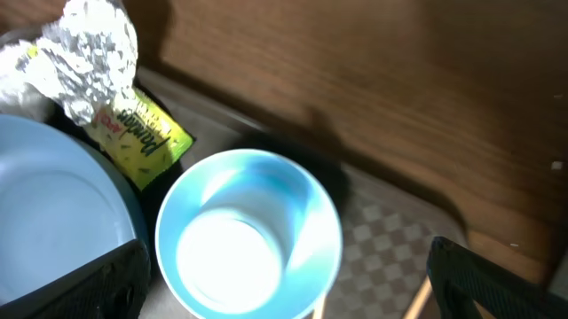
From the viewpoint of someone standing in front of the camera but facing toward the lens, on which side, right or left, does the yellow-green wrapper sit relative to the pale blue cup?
right
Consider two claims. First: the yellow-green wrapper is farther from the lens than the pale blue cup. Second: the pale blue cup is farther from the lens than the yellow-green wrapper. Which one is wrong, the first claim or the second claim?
the second claim
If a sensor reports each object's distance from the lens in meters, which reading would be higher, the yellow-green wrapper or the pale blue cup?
the yellow-green wrapper
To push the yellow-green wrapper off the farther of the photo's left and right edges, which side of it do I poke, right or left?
left
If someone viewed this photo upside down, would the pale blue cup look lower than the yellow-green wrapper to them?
no
